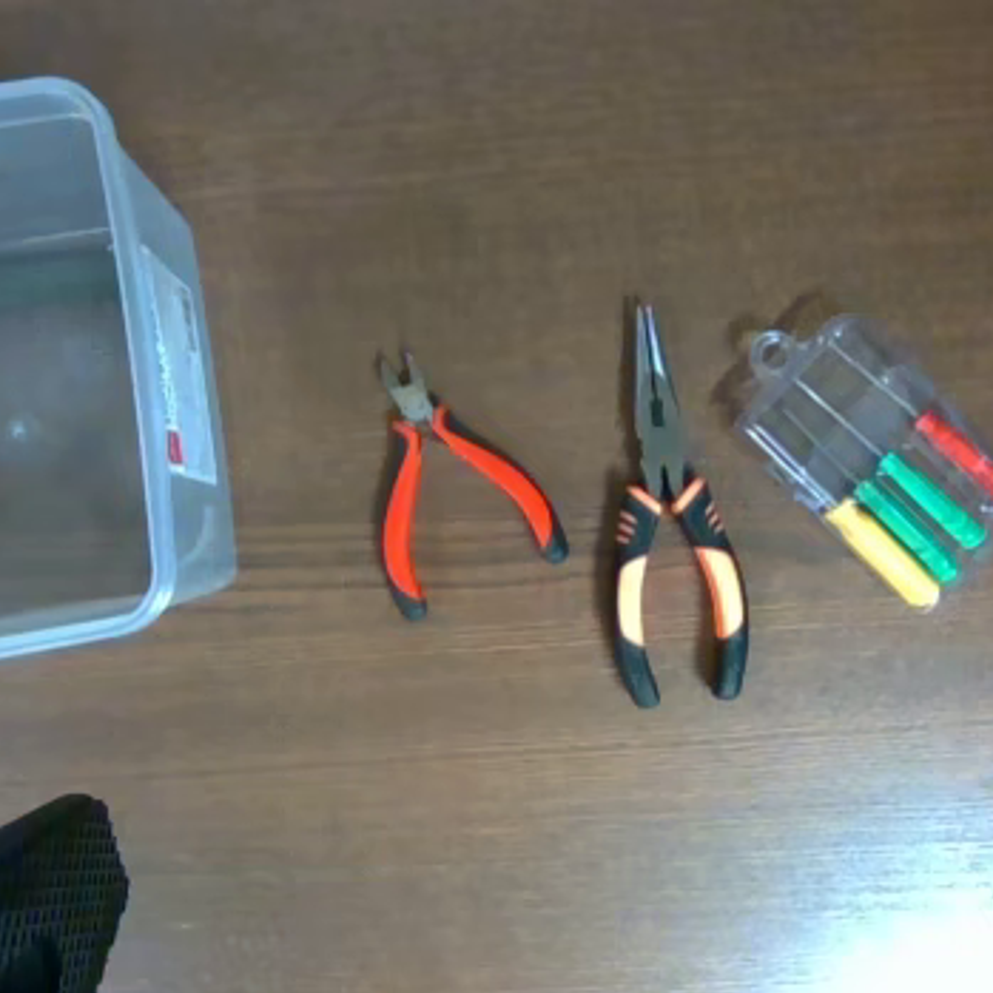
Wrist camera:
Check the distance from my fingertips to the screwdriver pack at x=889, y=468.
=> 33.0 cm
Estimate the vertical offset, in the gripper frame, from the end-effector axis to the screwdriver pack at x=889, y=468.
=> down by 7.5 cm
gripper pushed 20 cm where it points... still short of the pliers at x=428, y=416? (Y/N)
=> Y
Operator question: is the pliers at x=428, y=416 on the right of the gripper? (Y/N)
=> N
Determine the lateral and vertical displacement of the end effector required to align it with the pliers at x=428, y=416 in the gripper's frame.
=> left by 5.8 cm, down by 5.6 cm
